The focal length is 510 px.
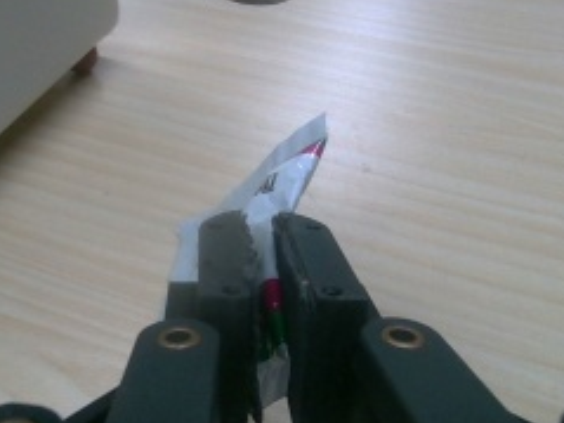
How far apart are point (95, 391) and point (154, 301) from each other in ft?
0.107

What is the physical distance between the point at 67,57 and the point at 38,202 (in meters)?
0.065

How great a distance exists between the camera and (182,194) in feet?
0.622

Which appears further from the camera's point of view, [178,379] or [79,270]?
[79,270]

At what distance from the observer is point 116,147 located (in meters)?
0.204

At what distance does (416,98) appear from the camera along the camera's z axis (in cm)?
24.8

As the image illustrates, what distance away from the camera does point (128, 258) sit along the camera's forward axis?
16.7 cm

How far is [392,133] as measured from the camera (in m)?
0.228

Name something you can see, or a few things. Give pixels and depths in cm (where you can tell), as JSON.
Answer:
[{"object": "small silver sachet", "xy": [277, 185]}, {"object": "wooden table", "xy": [513, 150], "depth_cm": 22.8}]

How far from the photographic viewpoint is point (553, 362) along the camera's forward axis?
0.526 ft

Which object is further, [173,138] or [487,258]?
[173,138]

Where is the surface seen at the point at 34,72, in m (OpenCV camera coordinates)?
(-0.094, -0.053, 0.185)

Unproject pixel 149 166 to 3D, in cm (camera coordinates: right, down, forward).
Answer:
(-5.3, -1.8, 19.8)

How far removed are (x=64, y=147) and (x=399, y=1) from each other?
0.720 ft

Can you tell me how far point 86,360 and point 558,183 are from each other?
18.8 cm

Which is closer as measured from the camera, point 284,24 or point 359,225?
point 359,225

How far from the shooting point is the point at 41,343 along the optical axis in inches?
5.59

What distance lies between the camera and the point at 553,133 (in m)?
0.240
